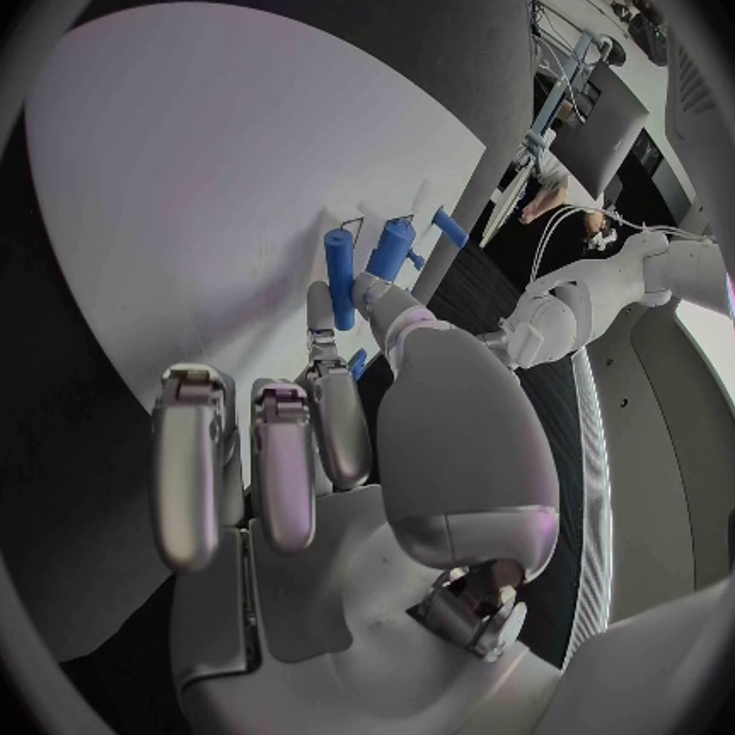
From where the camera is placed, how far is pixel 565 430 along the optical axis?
149.4 cm

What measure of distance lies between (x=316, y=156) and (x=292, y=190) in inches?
0.62

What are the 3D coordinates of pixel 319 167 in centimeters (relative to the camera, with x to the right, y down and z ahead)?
(-2.1, -7.0, 8.5)

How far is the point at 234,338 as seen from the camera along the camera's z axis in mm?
110

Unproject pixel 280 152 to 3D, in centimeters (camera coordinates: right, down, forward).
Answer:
(-3.2, -6.3, 6.6)

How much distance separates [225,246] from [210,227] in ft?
0.03

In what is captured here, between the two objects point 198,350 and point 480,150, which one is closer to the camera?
point 198,350

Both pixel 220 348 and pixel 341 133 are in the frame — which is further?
pixel 220 348

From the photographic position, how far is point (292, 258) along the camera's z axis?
0.11m

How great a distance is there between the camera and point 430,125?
117mm

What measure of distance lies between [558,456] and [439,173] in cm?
188.8

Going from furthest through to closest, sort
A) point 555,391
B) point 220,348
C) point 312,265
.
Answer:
point 555,391
point 312,265
point 220,348

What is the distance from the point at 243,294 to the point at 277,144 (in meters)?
0.06

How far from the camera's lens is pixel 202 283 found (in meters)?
0.07

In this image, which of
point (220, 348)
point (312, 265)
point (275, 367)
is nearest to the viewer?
point (220, 348)

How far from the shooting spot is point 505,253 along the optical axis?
1.95 meters

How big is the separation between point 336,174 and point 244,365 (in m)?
0.10

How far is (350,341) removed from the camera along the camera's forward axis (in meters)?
0.28

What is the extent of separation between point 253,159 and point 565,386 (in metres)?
2.73

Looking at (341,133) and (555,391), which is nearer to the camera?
(341,133)

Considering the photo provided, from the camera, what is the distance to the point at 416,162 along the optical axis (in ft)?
0.45

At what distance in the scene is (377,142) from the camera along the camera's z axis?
98mm

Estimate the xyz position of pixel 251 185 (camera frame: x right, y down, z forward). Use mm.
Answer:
(-42, -53, 66)
